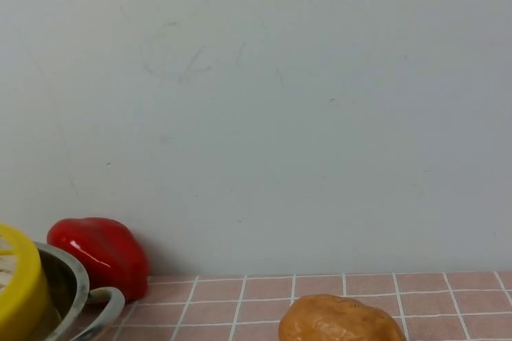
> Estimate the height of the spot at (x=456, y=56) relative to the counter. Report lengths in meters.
0.197m.
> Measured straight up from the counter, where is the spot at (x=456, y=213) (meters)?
0.055m.
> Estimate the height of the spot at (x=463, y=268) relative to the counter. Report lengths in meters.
0.000m.
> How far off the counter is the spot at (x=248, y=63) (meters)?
0.198m.
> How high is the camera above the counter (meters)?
0.273m.
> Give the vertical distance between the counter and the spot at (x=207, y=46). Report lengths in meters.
0.213m.
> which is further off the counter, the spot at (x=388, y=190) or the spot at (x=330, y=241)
The spot at (x=388, y=190).
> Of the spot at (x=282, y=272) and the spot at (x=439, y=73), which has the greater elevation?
The spot at (x=439, y=73).
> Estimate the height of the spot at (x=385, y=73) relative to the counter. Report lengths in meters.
0.185m.
